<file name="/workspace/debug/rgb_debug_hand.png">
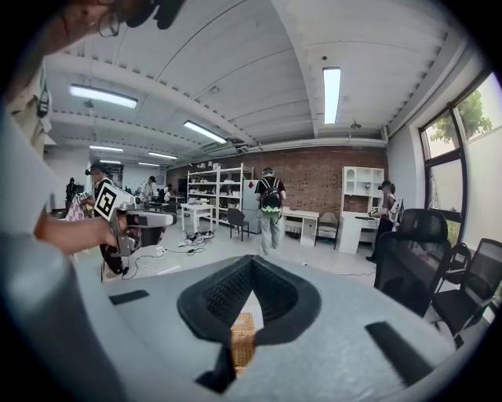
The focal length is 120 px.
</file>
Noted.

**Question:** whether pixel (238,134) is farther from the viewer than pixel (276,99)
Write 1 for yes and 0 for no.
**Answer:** 1

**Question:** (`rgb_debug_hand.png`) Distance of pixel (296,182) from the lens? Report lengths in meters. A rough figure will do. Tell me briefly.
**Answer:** The z-distance from the camera to pixel (296,182) is 3.2 metres.

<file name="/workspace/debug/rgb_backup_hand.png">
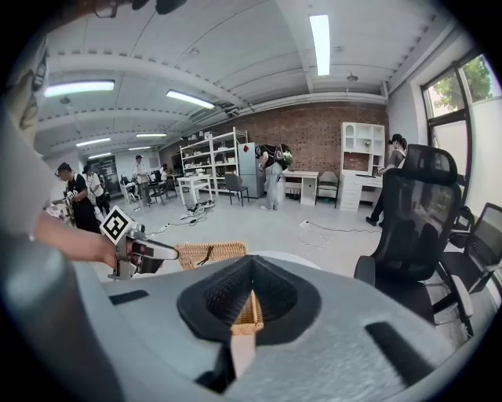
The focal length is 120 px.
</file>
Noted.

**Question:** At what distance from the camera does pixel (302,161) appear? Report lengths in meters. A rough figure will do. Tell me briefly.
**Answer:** Along the camera's viewing axis, pixel (302,161) is 3.0 metres out.

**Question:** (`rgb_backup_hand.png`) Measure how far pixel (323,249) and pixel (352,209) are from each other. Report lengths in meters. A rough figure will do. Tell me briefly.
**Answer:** The 3D distance between pixel (323,249) and pixel (352,209) comes to 1.6 metres.

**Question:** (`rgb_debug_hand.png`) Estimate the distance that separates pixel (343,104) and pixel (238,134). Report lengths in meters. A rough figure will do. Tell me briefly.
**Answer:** Taking depth into account, pixel (343,104) and pixel (238,134) are 2.6 metres apart.

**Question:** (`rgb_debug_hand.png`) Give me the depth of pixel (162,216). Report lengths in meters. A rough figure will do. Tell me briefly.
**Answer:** Pixel (162,216) sits 0.2 metres from the camera.

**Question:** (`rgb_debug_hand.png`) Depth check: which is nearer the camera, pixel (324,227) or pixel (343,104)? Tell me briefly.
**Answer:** Weighing pixel (324,227) against pixel (343,104) for camera distance, the nearer is pixel (343,104).

